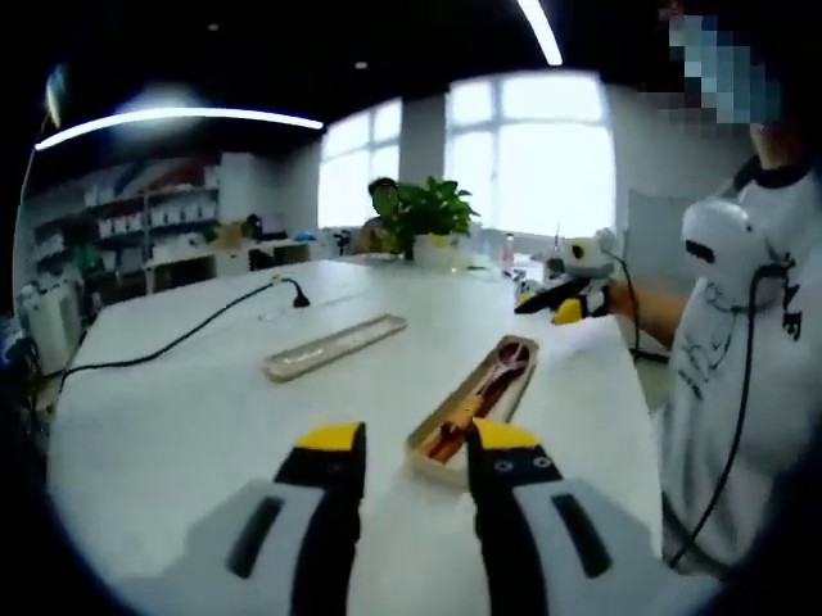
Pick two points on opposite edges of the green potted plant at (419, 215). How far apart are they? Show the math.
Actual span ≈ 33.3 cm
Endpoints: (385, 229), (462, 199)
Apparent span = √((462 − 385)² + (229 − 199)²) = 83 px
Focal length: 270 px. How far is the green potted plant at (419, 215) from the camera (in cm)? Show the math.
Distance from the camera = focal length × actual span / apparent span = 270 × 33.3 / 83 = 108.3 cm
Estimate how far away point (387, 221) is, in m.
1.051
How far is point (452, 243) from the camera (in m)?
1.057
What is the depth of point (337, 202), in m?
3.696
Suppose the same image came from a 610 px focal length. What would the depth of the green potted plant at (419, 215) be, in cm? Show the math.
Distance from the camera = focal length × actual span / apparent span = 610 × 33.3 / 83 = 244.7 cm
